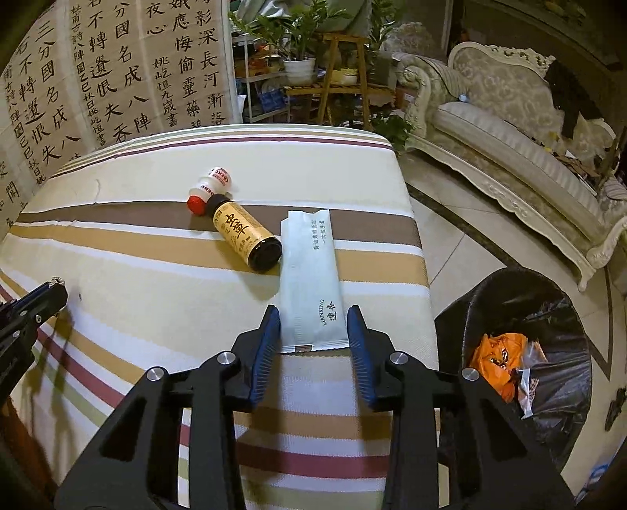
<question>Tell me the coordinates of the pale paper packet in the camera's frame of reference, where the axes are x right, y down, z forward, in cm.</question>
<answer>-0.2, 2.3, 12.8</answer>
